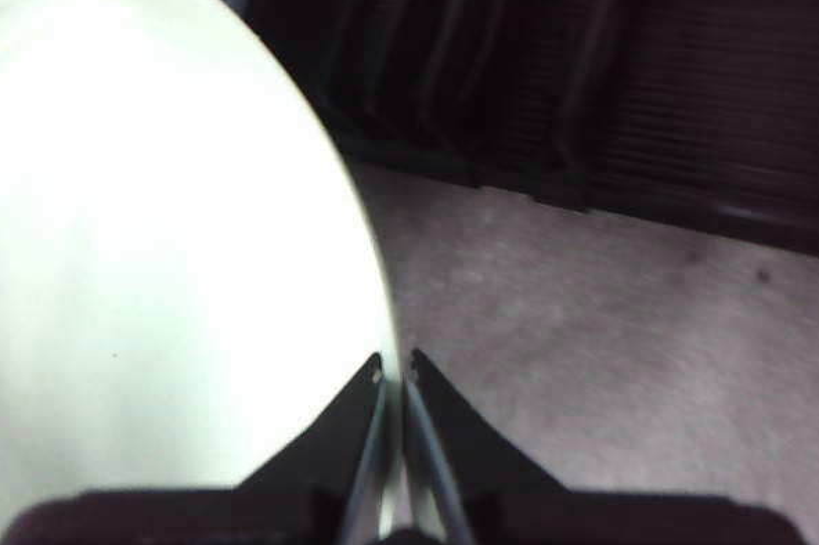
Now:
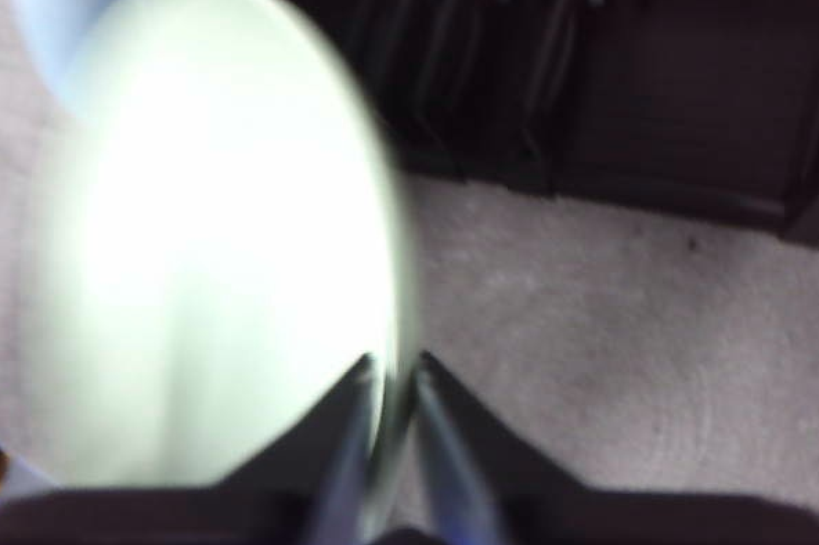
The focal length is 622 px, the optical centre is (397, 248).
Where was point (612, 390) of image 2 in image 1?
[655, 452]
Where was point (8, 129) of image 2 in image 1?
out of view
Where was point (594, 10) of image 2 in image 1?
out of view
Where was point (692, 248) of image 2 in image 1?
[762, 280]
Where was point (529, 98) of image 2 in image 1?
[568, 97]
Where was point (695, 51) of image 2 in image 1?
[772, 34]
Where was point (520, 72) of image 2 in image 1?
[551, 54]
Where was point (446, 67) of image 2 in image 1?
[460, 50]
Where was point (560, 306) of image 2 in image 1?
[594, 344]
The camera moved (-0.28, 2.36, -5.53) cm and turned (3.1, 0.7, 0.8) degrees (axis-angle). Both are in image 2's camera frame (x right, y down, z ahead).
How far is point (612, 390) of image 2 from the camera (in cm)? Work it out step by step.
Match in image 1: (655, 452)
Lens distortion: small
Corrected for the turn = (655, 452) rotated by (-3.1, -0.7, -0.8) degrees = (654, 485)
Parallax in y = 485 - 390 = 95 px
Pixels from centre = 485 - 248 = 237 px
Depth = (focal length × move down - pixels from centre × move ahead) / parallax = (622 × 2.36 - 237 × (-5.53)) / 95 = (1467.92 - (-1310.61)) / 95 = 2778.53 / 95 = 29.2 cm
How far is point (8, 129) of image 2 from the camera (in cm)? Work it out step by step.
Match in image 1: out of view, so can't triangulate
Depth ≈ 56.9 cm
